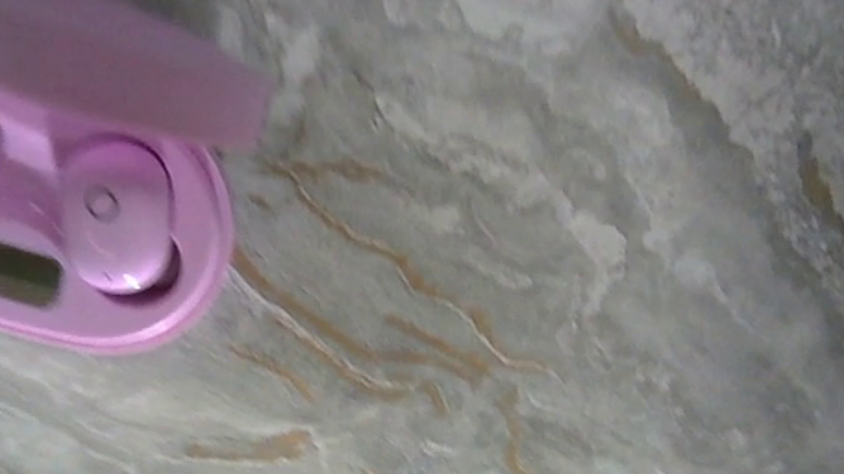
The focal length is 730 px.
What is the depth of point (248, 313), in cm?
12.9
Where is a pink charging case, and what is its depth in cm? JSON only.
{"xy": [23, 130], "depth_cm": 10.1}
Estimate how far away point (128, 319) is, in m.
0.11
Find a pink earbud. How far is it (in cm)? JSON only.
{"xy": [113, 191], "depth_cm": 9.8}
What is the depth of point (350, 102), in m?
0.12
